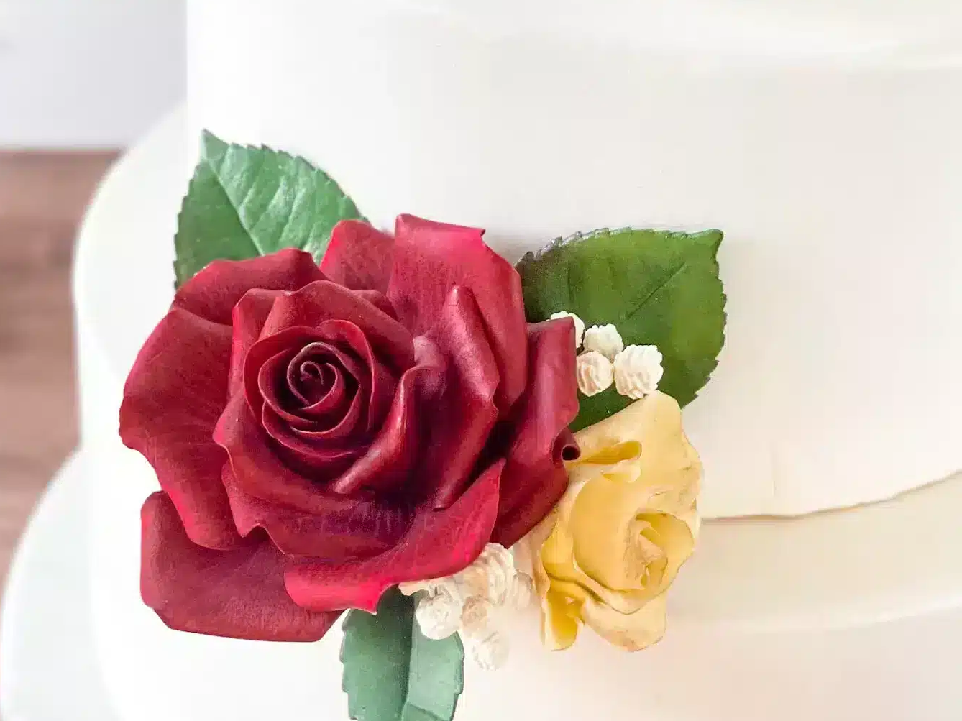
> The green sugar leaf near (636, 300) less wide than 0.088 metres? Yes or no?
Yes.
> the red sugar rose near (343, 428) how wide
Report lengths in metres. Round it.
My estimate is 0.09 metres.
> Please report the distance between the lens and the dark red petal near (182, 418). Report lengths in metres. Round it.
The camera is 0.43 metres from the dark red petal near (182, 418).
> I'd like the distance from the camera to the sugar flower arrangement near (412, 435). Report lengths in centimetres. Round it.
Approximately 41 centimetres.
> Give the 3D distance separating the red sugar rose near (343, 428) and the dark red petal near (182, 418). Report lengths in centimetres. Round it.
About 4 centimetres.
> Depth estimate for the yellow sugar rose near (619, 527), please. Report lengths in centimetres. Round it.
I'd say 42 centimetres.
